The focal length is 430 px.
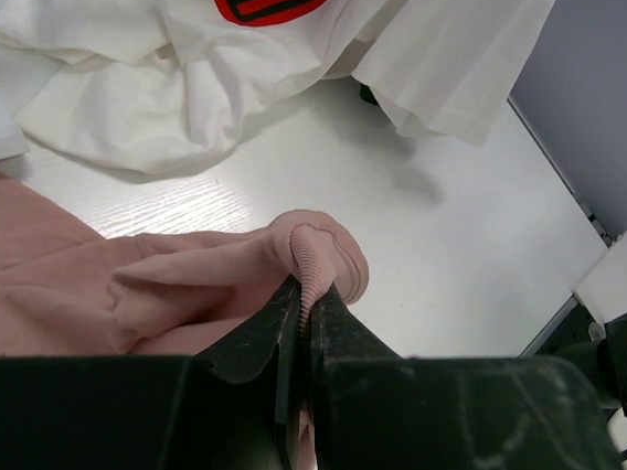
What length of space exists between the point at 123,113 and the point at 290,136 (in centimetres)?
14.8

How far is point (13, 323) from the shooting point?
0.244m

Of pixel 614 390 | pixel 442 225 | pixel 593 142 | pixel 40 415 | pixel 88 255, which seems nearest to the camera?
pixel 40 415

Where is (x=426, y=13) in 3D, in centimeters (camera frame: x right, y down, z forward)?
(8.8, -17.2, 33.2)

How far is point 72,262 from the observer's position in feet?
0.860

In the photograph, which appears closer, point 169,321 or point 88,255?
point 169,321

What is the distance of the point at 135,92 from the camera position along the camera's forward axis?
34.1cm

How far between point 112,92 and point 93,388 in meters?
0.348

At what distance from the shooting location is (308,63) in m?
0.386

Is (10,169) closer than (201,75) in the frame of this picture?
Yes

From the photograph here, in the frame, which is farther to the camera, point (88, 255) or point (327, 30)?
point (327, 30)

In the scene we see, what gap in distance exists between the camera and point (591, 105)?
1.874 feet

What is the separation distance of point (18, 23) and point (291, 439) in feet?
1.237

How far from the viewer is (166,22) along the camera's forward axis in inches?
13.87

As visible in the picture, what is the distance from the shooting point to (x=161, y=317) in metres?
0.224

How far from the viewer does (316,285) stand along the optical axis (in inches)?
4.76

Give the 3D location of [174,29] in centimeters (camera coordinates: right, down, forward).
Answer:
(-11.2, -16.7, 35.3)

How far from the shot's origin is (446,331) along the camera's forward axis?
0.405m

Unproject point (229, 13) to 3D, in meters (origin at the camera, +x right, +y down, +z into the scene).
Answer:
(-0.072, -0.189, 0.369)

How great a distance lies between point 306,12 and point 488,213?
11.53 inches

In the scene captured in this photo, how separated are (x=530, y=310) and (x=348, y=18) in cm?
35.3

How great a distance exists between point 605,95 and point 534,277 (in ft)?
0.906

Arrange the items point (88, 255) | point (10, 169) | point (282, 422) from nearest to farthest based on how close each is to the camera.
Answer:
point (282, 422) < point (88, 255) < point (10, 169)
